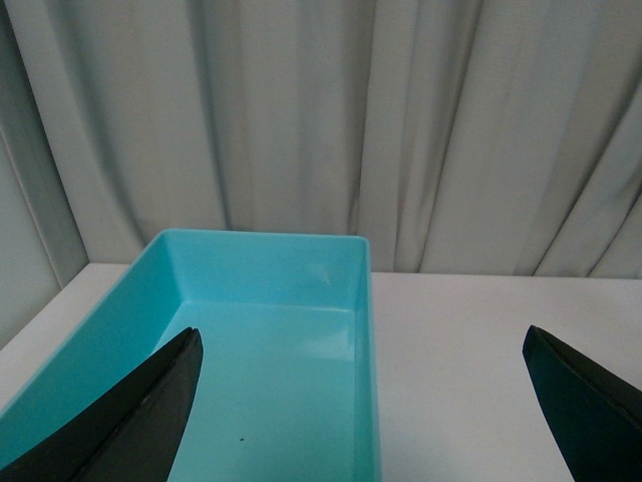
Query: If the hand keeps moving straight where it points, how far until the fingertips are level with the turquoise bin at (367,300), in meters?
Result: 0.198 m.
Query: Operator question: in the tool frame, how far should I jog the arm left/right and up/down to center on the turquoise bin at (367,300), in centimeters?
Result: Move 3.2 cm right and 14.3 cm down.
